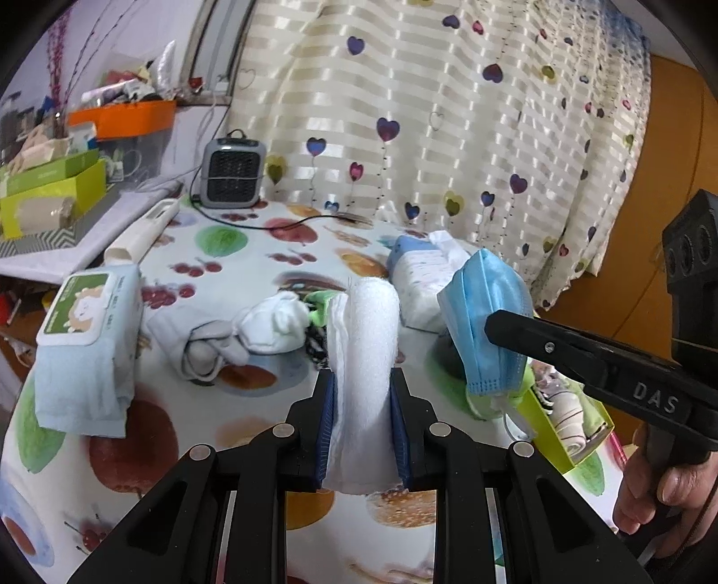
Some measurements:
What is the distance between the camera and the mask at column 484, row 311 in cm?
14.4

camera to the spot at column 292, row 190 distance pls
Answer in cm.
62.0

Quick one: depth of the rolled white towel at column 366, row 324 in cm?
12.3

